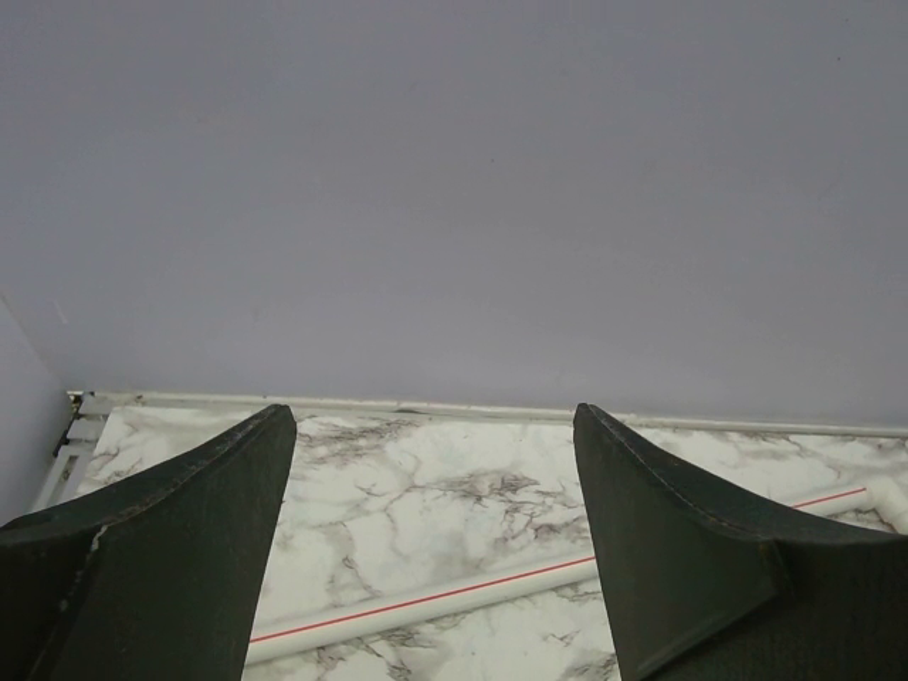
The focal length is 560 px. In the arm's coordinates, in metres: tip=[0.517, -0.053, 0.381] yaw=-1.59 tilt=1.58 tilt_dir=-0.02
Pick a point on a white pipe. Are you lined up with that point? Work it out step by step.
White pipe: pixel (376, 616)
Going straight down, the gripper lands at: (381, 678)
Offset right in the image ≈ -0.008 m
Offset up in the image ≈ 0.044 m
Image right, in the arm's axes = (cos(yaw), sin(yaw)) = (cos(-1.59), sin(-1.59)) = (-0.019, -1.000)
Image up, in the arm's axes = (-sin(yaw), cos(yaw)) = (1.000, -0.019)
Move = offset right · image right + offset up · image up = -0.008 · (-0.019, -1.000) + 0.044 · (1.000, -0.019) = (0.044, 0.007) m
New position = tip + move = (0.517, -0.053) + (0.044, 0.007) = (0.561, -0.046) m
Distance to move = √(0.044² + 0.007²) = 0.045 m
Lined up (within 0.02 m)? 0.045 ≥ 0.02, so no
